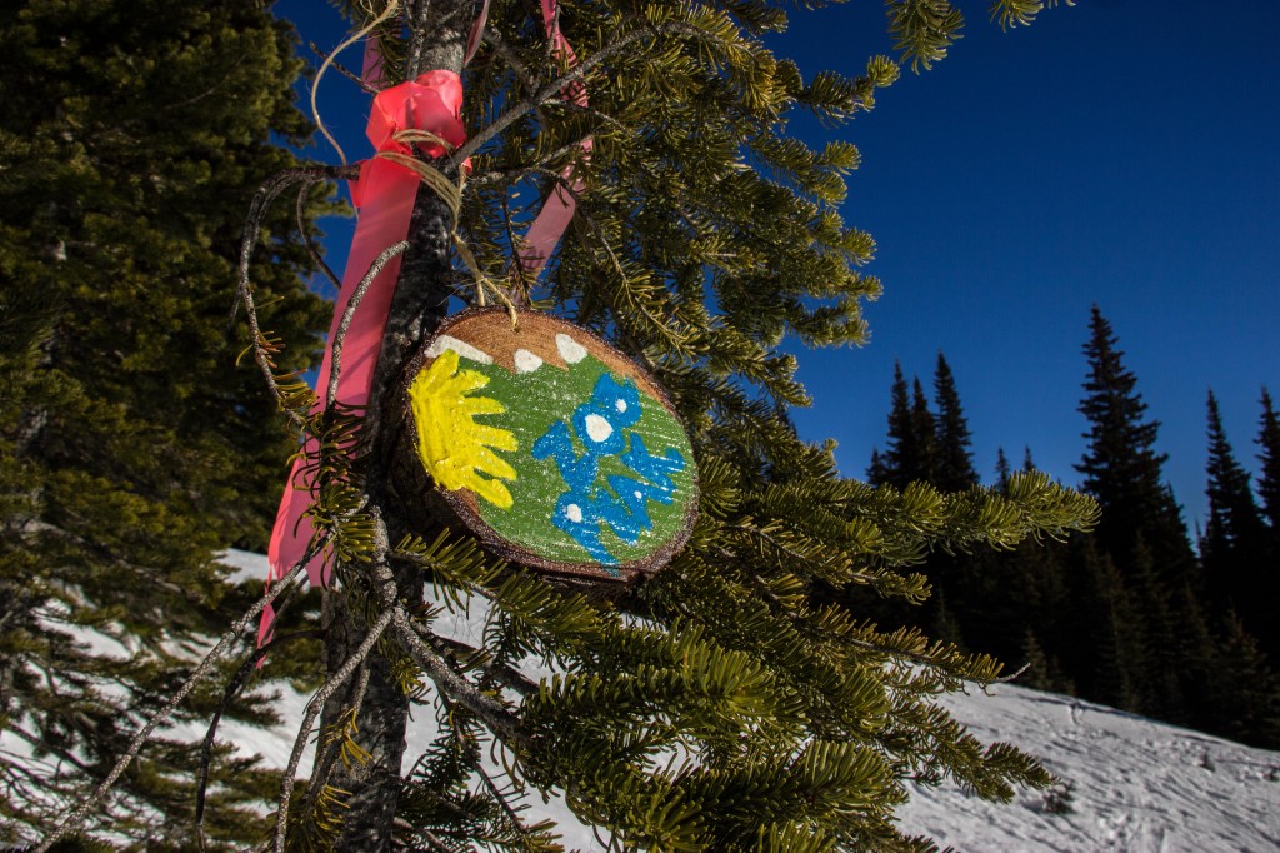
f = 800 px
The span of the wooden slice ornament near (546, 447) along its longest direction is 0.108 metres.
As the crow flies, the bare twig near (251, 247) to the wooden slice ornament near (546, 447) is 0.126 metres.
